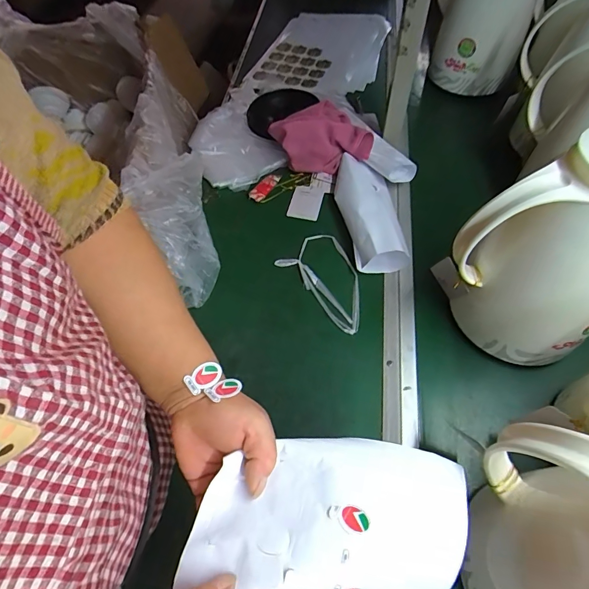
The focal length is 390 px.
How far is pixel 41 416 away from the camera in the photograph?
6.95 inches

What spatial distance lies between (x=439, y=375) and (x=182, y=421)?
1.904 ft

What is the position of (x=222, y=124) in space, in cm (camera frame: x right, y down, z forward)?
(-13.6, -32.1, 73.9)

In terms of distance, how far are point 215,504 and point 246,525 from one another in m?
0.029

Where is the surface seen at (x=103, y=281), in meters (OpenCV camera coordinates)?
(-0.150, -0.010, 0.306)

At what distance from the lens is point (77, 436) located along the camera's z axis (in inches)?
8.47

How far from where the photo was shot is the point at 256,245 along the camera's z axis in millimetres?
601

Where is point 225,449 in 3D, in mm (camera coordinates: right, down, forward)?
(-54, 120, 303)

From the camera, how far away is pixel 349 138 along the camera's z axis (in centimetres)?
64.8

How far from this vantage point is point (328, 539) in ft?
0.883

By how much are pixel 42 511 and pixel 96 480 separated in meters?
0.036

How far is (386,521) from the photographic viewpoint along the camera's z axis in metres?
0.274

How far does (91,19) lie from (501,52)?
0.843 meters

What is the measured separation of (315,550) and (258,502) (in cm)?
5.3

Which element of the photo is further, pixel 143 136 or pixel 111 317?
pixel 143 136

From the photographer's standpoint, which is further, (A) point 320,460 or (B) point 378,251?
(B) point 378,251

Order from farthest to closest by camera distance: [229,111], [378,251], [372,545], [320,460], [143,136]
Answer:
1. [229,111]
2. [143,136]
3. [378,251]
4. [320,460]
5. [372,545]

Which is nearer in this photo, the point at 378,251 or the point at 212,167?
the point at 378,251

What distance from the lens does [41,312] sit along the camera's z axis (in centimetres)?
21.3

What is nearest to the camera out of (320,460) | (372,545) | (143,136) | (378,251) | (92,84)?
(372,545)

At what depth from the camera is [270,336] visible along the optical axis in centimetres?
52.0

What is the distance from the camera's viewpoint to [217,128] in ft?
2.396

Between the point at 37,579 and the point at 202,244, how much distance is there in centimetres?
37.1
